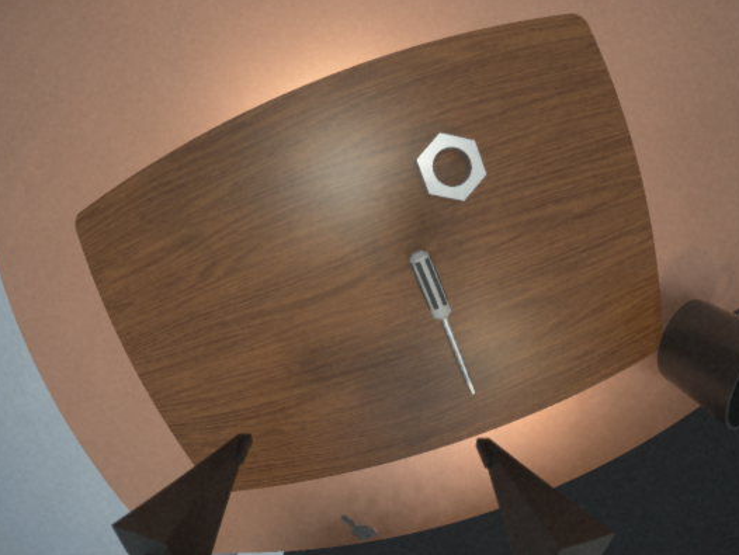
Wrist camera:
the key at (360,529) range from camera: 308 mm
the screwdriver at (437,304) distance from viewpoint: 239 mm
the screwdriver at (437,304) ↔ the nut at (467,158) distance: 97 mm
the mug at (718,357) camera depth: 183 mm
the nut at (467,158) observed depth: 215 mm
